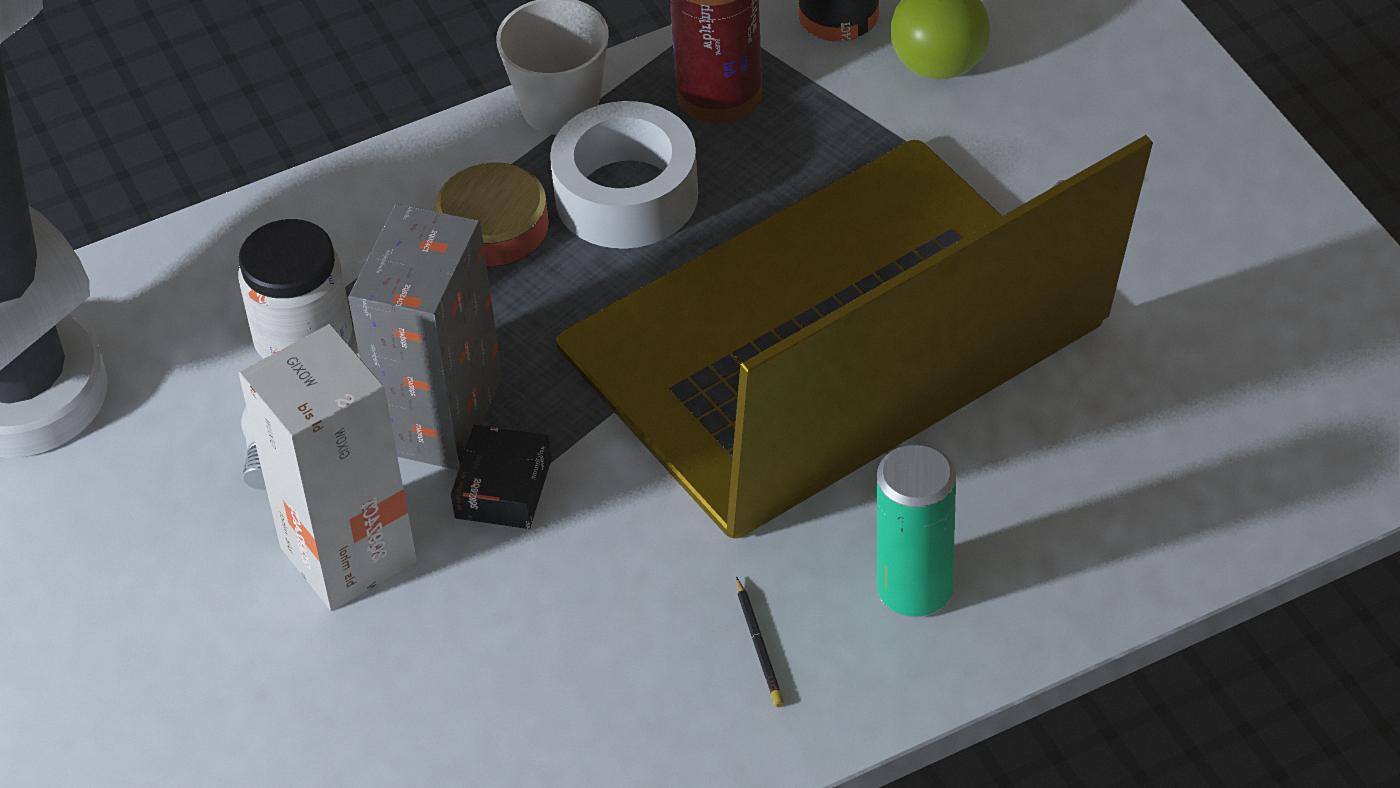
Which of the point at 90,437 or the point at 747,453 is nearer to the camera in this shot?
the point at 747,453

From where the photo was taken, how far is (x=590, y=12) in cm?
251.9

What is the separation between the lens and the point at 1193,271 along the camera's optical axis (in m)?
2.42

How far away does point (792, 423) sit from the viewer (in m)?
2.19

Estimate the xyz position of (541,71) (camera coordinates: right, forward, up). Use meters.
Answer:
(-0.128, 2.566, 0.259)

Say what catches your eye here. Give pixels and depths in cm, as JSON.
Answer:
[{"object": "box", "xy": [501, 476], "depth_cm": 228.1}, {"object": "jar", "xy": [291, 284], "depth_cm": 232.0}]

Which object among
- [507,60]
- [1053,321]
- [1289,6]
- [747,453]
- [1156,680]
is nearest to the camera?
[747,453]

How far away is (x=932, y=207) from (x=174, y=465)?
60.9cm

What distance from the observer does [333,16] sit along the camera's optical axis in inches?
142.17

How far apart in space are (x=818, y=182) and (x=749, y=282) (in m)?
0.13

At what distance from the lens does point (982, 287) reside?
220.9 centimetres

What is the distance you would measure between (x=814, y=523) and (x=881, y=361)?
0.15 meters

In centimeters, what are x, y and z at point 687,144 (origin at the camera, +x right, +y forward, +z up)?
(-1.0, 246.0, 19.2)

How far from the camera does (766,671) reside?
219.1 cm

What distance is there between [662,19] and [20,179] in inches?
58.30

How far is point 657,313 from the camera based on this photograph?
7.867 ft

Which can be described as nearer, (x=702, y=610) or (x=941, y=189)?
(x=702, y=610)

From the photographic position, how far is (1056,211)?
219.2cm
